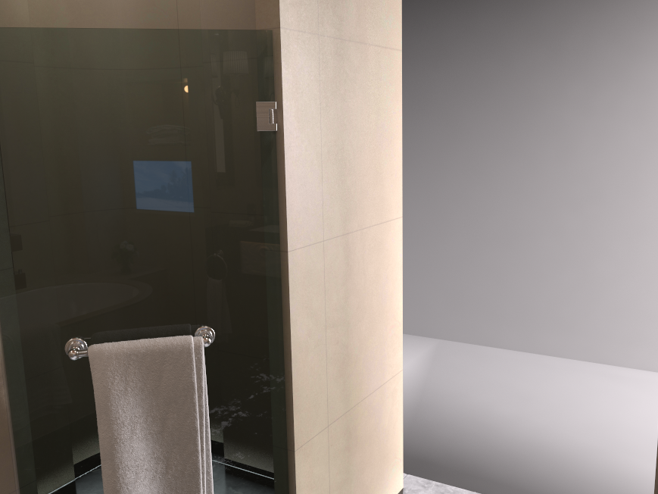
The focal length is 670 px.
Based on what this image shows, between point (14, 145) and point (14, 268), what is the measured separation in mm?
837

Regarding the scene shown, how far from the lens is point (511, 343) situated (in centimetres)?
455

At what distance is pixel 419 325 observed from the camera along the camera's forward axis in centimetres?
488

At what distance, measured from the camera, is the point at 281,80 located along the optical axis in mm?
1890

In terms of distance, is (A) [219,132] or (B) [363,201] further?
(A) [219,132]

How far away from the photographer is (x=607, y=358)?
4241 millimetres

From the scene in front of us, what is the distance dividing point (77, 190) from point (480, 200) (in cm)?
285

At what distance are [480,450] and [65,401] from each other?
2760mm

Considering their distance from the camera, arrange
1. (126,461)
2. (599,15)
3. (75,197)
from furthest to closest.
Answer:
(75,197) → (599,15) → (126,461)

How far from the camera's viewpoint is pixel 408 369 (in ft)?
13.9

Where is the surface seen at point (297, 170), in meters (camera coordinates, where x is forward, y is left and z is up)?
(1.99, 0.09, 0.23)

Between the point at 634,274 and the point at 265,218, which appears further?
the point at 265,218

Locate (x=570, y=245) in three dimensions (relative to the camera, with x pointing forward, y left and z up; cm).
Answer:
(424, -152, 1)

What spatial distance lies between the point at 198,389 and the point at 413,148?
3.13 metres

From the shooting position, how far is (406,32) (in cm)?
456

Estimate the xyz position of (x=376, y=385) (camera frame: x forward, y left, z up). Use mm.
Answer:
(2563, -182, -527)

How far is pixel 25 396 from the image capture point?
3.91 metres

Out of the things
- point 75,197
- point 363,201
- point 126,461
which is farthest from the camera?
point 75,197

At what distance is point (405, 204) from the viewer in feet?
15.7

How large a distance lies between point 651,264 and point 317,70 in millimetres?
2856

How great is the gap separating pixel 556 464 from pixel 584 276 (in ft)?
5.07

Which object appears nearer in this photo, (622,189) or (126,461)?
(126,461)

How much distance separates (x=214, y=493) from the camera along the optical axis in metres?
4.70
